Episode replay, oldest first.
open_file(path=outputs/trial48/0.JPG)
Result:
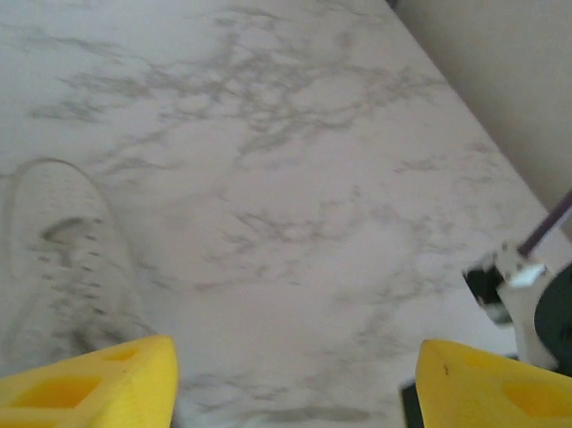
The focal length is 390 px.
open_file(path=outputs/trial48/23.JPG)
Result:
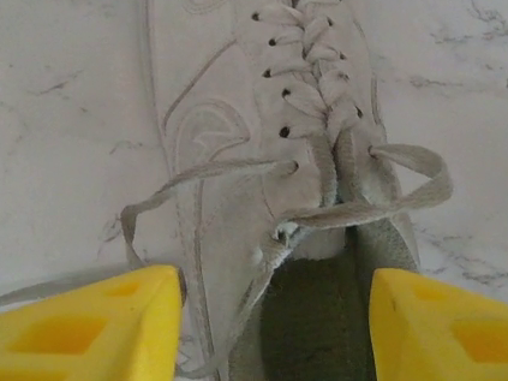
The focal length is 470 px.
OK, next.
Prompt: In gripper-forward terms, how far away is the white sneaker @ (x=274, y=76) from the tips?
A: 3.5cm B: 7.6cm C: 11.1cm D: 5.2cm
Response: B

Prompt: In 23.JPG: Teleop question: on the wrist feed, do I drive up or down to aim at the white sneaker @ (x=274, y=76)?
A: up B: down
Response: A

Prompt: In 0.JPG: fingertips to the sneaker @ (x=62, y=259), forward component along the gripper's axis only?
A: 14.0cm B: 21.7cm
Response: A

